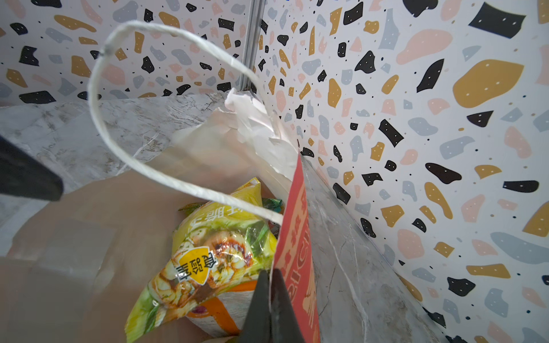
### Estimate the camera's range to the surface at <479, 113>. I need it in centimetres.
28.4 cm

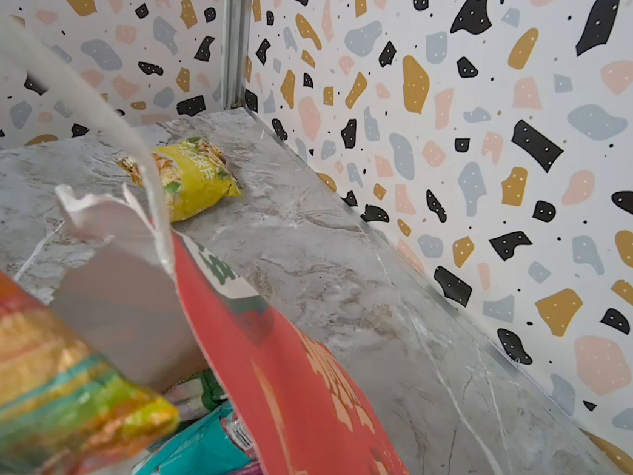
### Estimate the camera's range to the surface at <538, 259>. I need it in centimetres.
45.8 cm

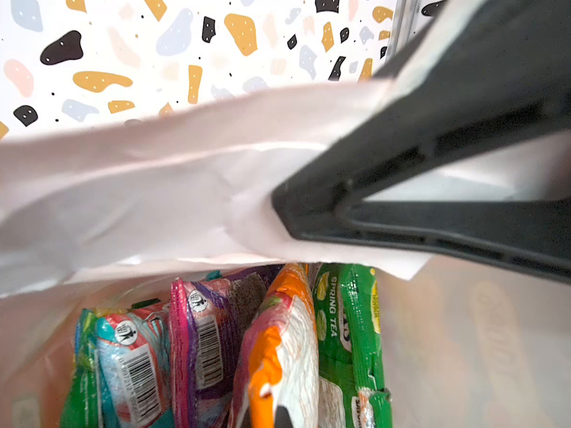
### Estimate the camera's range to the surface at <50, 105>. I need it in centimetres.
37.5 cm

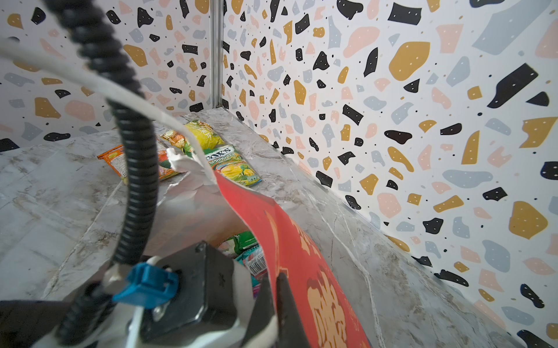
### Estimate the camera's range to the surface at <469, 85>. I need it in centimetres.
31.8 cm

